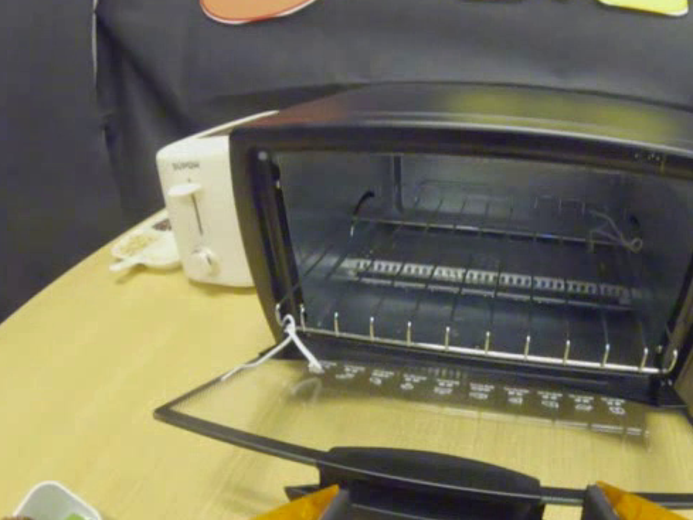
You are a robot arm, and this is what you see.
> Is the spot at pixel (x=165, y=394) nearer to the point the photo was taken from than the dark handle located at (x=432, y=483)?
No.
> distance from camera to the white toaster located at (x=203, y=211)? (in centimetres)
40.2
> I'd like to know which is nearer the camera: the spot at pixel (x=690, y=295) or the spot at pixel (x=243, y=179).
spot at pixel (x=690, y=295)
> Could you estimate how far the spot at pixel (x=432, y=428) is from the camera? (in centimetres)
26.2
